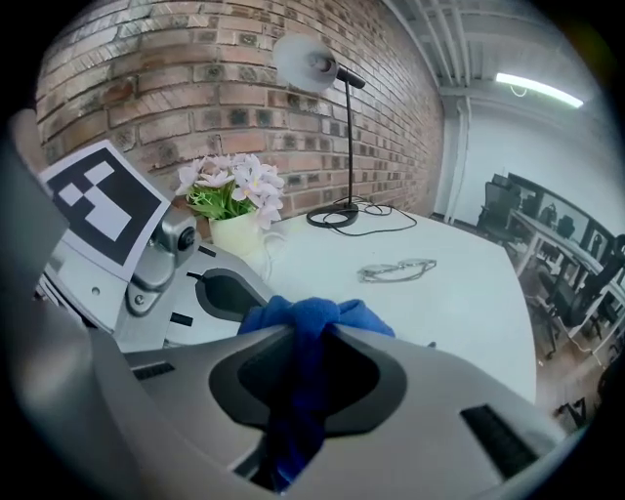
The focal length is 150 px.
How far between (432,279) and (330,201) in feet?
1.462

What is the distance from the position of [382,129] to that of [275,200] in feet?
2.506

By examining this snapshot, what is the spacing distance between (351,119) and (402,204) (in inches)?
41.04

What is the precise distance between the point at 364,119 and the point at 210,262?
2.504ft

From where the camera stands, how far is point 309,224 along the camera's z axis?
407 mm

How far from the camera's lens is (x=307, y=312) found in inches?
3.74

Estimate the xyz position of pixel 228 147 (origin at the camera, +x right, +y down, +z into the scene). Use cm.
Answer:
(-19.1, -23.2, 27.2)

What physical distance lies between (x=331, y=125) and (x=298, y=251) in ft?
1.508

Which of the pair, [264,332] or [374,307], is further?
[374,307]

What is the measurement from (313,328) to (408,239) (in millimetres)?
329

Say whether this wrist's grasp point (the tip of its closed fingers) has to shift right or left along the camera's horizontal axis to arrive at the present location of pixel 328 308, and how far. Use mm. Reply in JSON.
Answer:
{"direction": "right", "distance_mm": 19}

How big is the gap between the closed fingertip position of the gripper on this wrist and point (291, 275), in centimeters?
12.2

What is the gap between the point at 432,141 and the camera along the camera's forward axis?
4.263 ft

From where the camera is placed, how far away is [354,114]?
453 mm

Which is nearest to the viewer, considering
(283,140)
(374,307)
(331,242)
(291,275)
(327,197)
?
(374,307)

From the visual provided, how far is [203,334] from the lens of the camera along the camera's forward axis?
0.233 ft

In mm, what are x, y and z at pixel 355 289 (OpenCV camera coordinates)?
(62, 56, 195)

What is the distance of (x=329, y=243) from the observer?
310 millimetres

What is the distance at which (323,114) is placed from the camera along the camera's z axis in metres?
0.381

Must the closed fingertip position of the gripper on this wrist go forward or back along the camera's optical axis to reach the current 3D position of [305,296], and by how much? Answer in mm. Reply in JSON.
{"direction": "forward", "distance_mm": 83}

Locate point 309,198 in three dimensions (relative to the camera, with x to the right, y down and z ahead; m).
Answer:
(-0.007, -0.170, 0.483)

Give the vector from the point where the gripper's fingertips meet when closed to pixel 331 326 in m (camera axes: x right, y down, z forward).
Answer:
(0.021, 0.000, -0.014)

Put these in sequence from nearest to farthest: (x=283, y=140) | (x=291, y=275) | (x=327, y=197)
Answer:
1. (x=291, y=275)
2. (x=283, y=140)
3. (x=327, y=197)

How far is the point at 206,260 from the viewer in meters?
0.107

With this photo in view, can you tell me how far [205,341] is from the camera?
70 mm

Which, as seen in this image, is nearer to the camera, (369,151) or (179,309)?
(179,309)

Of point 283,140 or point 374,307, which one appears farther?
point 283,140
